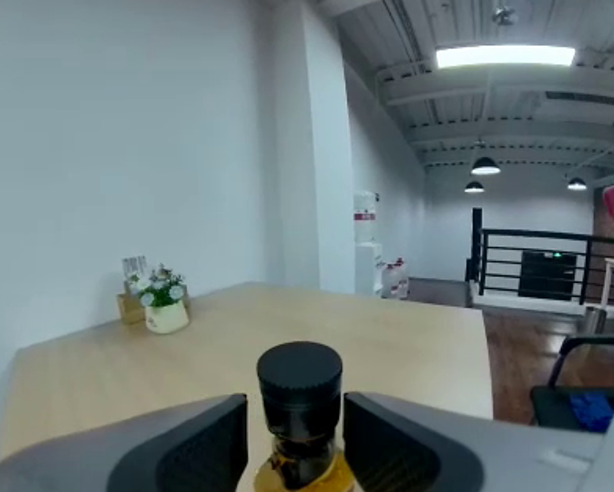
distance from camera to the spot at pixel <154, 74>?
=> 0.762 meters
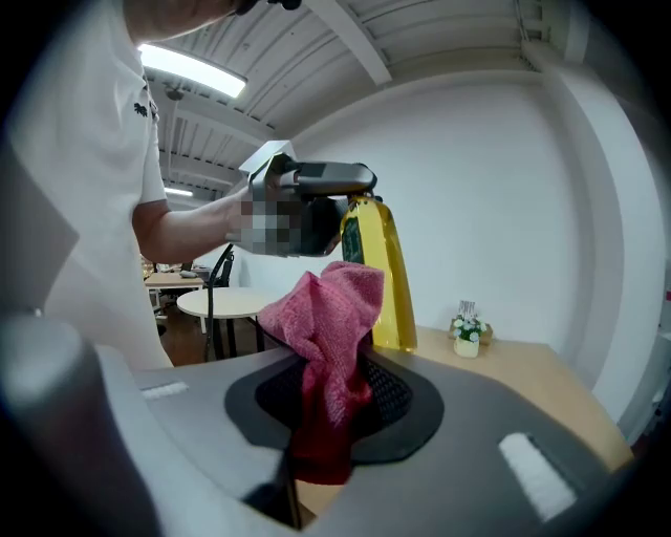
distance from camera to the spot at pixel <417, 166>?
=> 0.914 meters
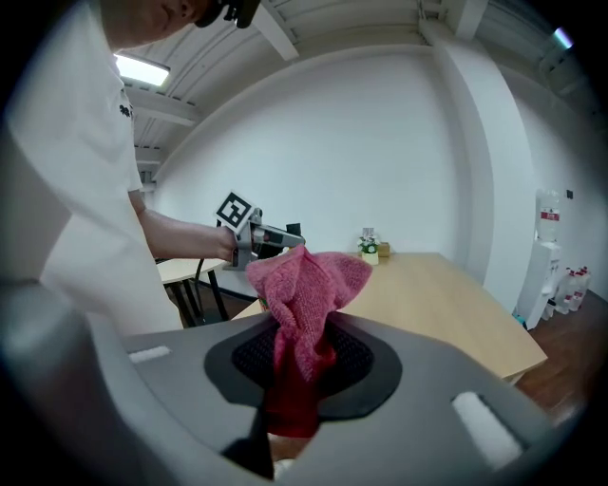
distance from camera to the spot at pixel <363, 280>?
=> 0.105 meters
